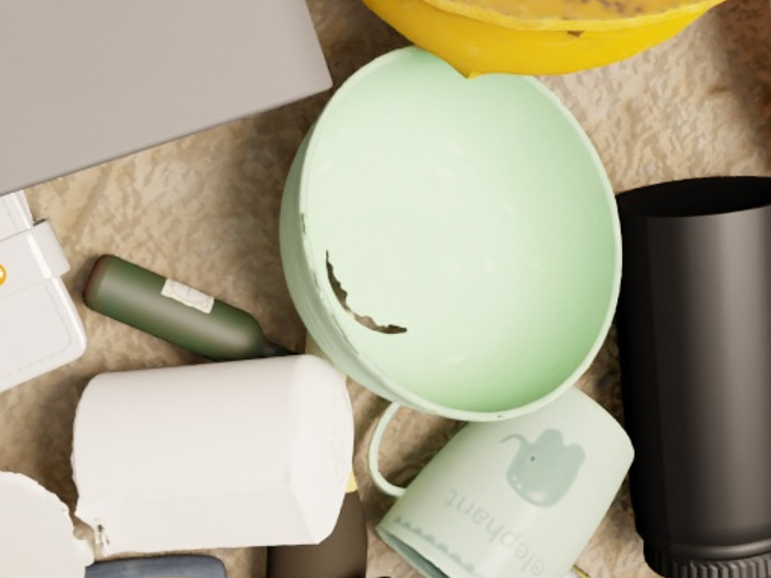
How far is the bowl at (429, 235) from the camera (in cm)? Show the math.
Edges: (433, 55), (433, 415)
Actual size ≈ 14.9 cm
Apparent size = 415 − 55 = 360 px
Focal length ≈ 1390 px
Distance from the camera = focal length × actual size ÷ apparent size = 1390 × 14.9 ÷ 360 = 57.5 cm
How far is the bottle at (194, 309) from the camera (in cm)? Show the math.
Edges: (91, 268), (290, 354)
Actual size ≈ 9.1 cm
Apparent size = √((290 − 91)² + (354 − 268)²) = 217 px
Distance from the camera = focal length × actual size ÷ apparent size = 1390 × 9.1 ÷ 217 = 58.3 cm
